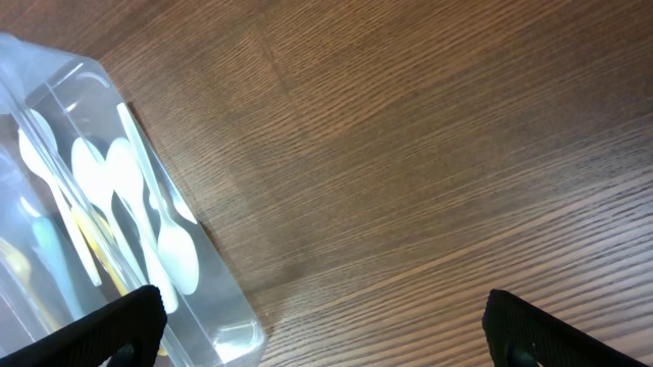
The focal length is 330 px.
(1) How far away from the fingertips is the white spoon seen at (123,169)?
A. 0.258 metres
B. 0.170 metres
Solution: A
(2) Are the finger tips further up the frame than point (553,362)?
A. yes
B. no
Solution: A
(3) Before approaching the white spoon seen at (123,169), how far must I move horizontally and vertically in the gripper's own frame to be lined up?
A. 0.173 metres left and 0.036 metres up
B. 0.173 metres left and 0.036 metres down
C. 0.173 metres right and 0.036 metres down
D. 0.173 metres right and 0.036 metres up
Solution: B
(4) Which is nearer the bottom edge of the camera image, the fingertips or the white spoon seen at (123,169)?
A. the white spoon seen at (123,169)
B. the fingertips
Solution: B
